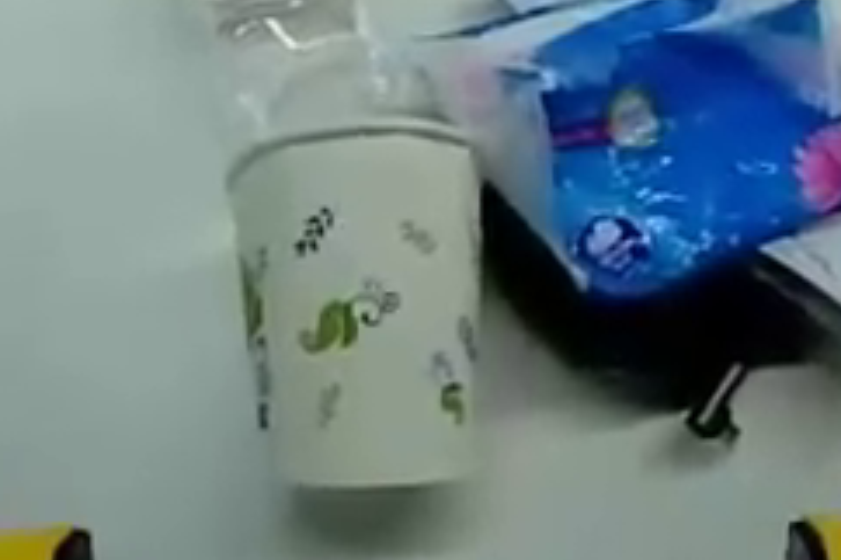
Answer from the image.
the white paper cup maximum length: 80 millimeters
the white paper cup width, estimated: 54 millimeters
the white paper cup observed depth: 163 millimeters
